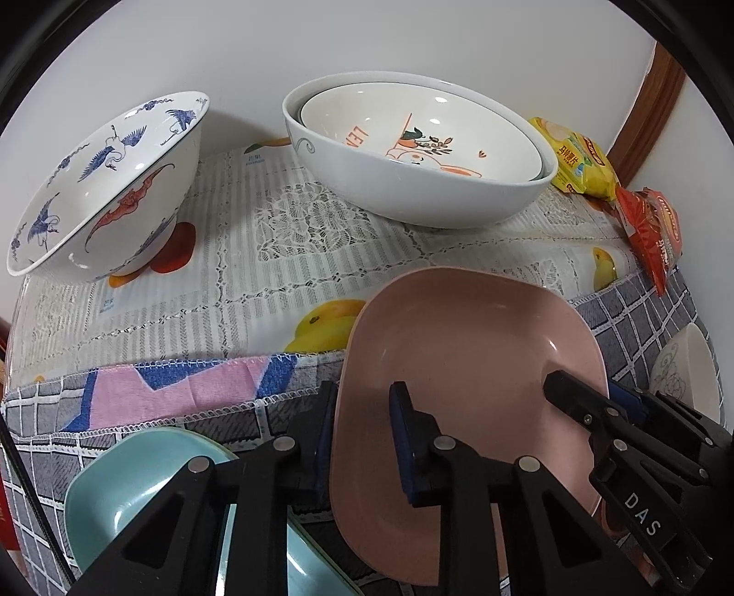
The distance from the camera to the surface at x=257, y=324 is 0.141 m.
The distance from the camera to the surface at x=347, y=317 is 0.141 m.
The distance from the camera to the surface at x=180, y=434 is 0.084 m.
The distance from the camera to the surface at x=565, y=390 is 0.114 m.
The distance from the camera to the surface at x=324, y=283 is 0.156 m.
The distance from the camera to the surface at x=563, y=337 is 0.129 m.
